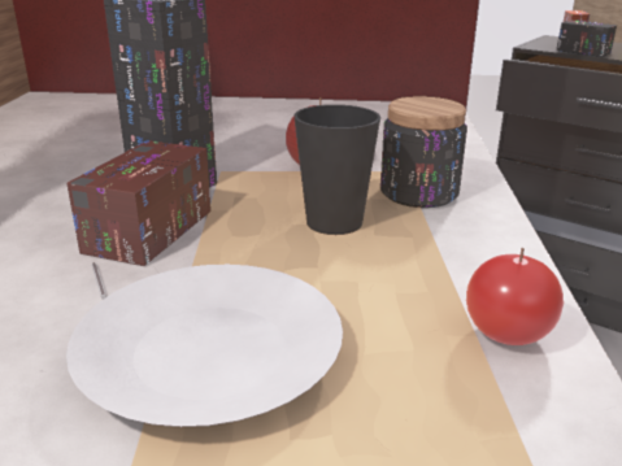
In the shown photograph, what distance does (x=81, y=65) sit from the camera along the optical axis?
1.081m

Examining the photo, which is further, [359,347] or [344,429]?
[359,347]

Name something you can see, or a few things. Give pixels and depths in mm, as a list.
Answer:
- box (162,70): 614 mm
- jar (423,151): 633 mm
- plate (204,344): 442 mm

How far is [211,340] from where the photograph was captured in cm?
44.6

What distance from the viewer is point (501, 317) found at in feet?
1.378

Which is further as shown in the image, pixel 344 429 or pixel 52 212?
pixel 52 212

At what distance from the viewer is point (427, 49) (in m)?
1.030

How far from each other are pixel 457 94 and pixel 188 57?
1.868ft

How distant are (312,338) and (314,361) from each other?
3.0cm

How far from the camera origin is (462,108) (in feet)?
2.132

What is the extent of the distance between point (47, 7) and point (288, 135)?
0.572 m

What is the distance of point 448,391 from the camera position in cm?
40.4

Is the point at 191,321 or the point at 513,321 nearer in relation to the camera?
the point at 513,321

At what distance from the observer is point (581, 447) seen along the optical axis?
36.1cm

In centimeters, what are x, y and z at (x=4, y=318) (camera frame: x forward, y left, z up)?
(47.8, 23.3, -6.5)

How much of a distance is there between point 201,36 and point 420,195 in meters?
0.279

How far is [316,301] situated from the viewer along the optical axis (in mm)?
467

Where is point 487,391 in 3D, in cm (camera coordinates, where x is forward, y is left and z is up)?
(40.4, -11.6, -10.4)
